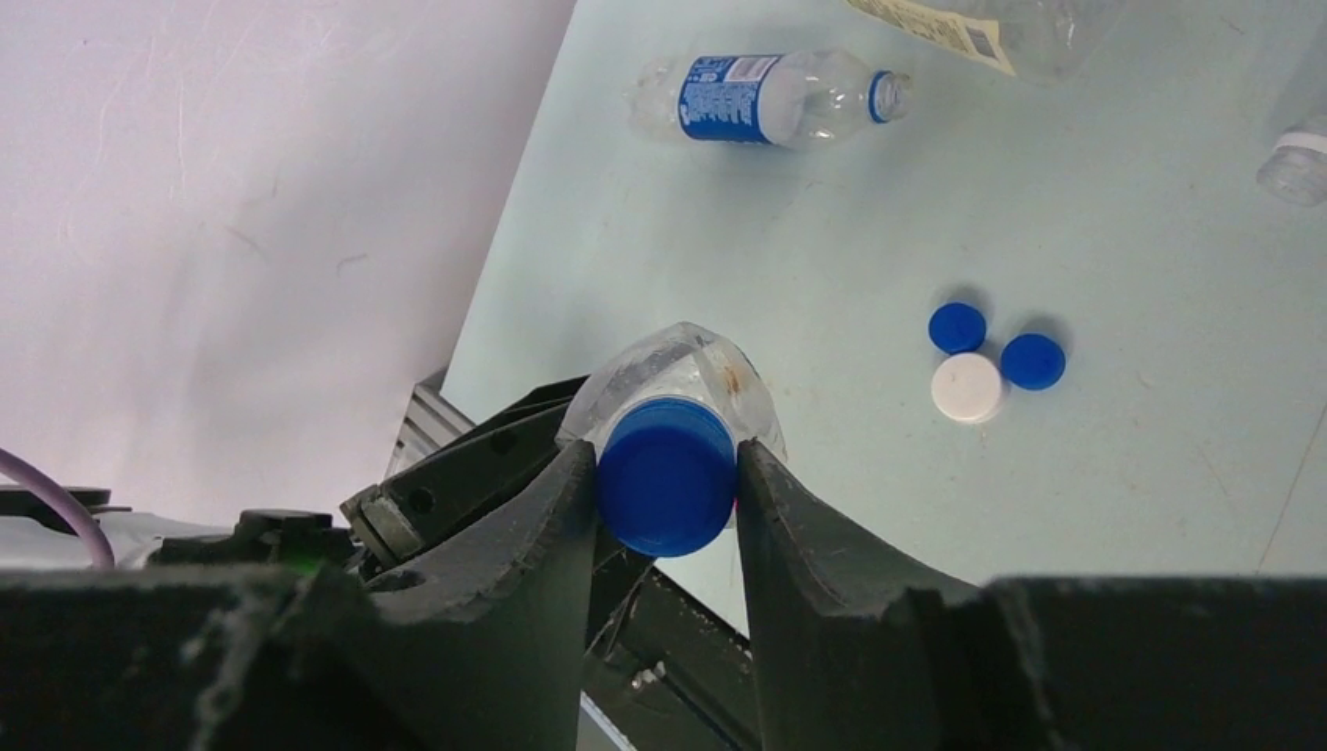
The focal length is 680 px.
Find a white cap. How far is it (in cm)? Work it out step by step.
Location: (969, 390)
Edge pixels: (943, 363), (994, 414)
Size in pixels = sqrt((994 - 943)^2 + (414 - 363)^2) = 72 px
Real size ≈ 3.9 cm
Distance = focal length * real size / size in pixels = 680 * 3.9 / 72 = 36.8 cm
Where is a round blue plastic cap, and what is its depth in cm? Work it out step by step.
Location: (955, 327)
Edge pixels: (953, 302), (961, 353)
Size in pixels = sqrt((961 - 953)^2 + (353 - 302)^2) = 52 px
Real size ≈ 3.0 cm
Distance = focal length * real size / size in pixels = 680 * 3.0 / 52 = 39.2 cm
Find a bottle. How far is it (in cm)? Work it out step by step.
Location: (794, 100)
Edge pixels: (767, 56), (772, 145)
Size in pixels = sqrt((772 - 767)^2 + (145 - 56)^2) = 89 px
Real size ≈ 5.9 cm
Distance = focal length * real size / size in pixels = 680 * 5.9 / 89 = 45.1 cm
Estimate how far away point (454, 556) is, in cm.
8.7
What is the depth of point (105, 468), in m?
0.604
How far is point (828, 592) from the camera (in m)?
0.070
